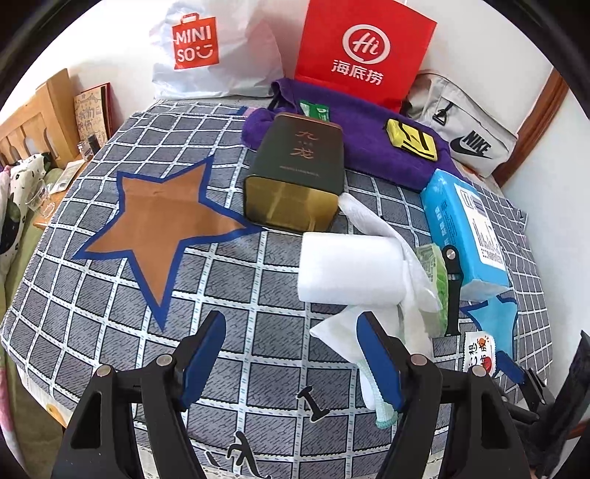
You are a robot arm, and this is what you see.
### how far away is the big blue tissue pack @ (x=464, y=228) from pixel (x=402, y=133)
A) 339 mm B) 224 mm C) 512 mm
B)

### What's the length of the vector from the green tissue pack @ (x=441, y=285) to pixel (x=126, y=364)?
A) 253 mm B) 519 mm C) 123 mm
A)

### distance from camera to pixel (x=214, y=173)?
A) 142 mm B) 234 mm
B)

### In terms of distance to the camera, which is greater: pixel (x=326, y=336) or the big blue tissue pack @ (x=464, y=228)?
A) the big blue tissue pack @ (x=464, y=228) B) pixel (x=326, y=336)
A)

